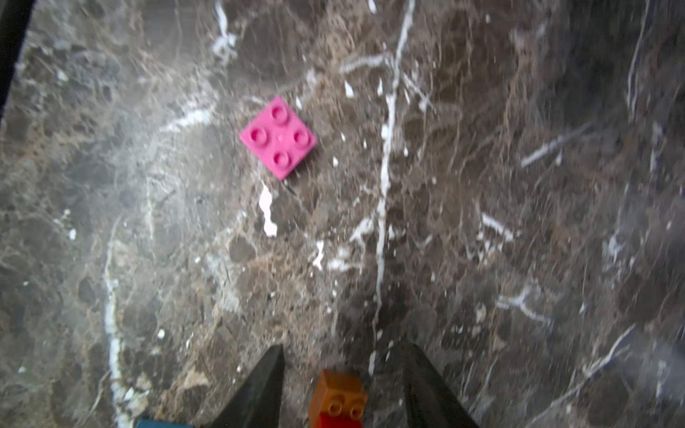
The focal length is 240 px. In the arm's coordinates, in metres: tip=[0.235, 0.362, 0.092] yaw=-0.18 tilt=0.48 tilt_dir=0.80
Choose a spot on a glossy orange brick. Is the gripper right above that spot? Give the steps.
Glossy orange brick: pixel (339, 393)
Where the gripper would land: (310, 287)
Offset right in the picture ~ 0.018 m
Offset up in the picture ~ -0.064 m
Picture right, in the arm's axes = (cos(yaw), sin(yaw)) = (cos(-0.18), sin(-0.18)) = (0.984, -0.179)
Picture up, in the arm's axes = (-sin(yaw), cos(yaw)) = (0.179, 0.984)
Move = offset right * picture right + offset up * picture up = 0.018 * (0.984, -0.179) + (-0.064) * (0.179, 0.984) = (0.006, -0.066) m
New position = tip + move = (0.235, 0.362) + (0.006, -0.066) = (0.241, 0.296) m
Length of the move = sqrt(0.006**2 + (-0.066)**2) = 0.066 m
Lined up (within 0.02 m)? 0.066 >= 0.02, so no
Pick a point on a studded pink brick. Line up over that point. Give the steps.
Studded pink brick: pixel (279, 136)
Where the gripper would land: (310, 287)
Offset right in the picture ~ -0.022 m
Offset up in the picture ~ 0.092 m
Picture right, in the arm's axes = (cos(yaw), sin(yaw)) = (cos(-0.18), sin(-0.18)) = (0.984, -0.179)
Picture up, in the arm's axes = (-sin(yaw), cos(yaw)) = (0.179, 0.984)
Move = offset right * picture right + offset up * picture up = -0.022 * (0.984, -0.179) + 0.092 * (0.179, 0.984) = (-0.005, 0.094) m
New position = tip + move = (0.235, 0.362) + (-0.005, 0.094) = (0.230, 0.456) m
Length of the move = sqrt((-0.005)**2 + 0.094**2) = 0.094 m
Lined up before moving (within 0.02 m)? 0.094 >= 0.02, so no
